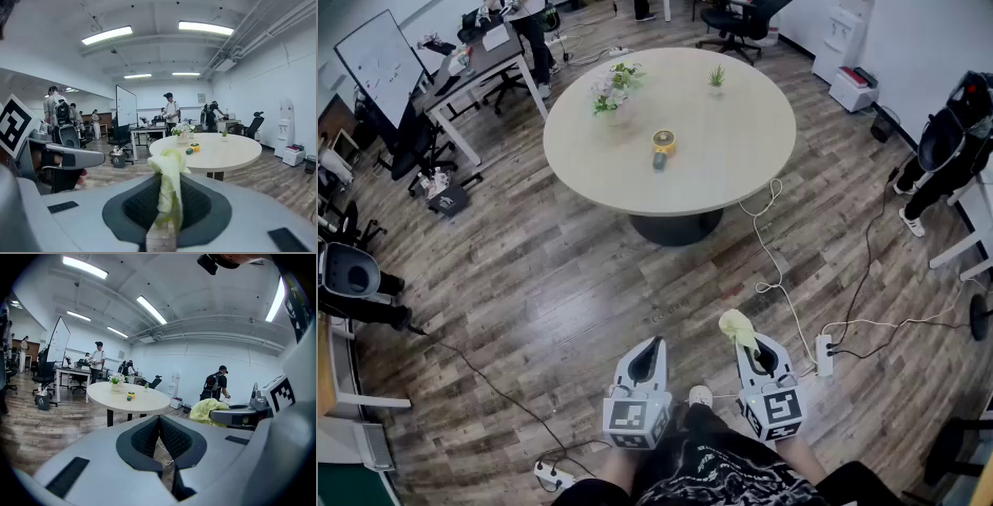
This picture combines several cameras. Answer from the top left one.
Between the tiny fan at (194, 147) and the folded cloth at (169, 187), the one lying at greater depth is the tiny fan.
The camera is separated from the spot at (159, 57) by three hundred eighty-nine centimetres.
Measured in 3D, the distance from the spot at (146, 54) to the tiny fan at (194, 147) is four hundred thirty-four centimetres.
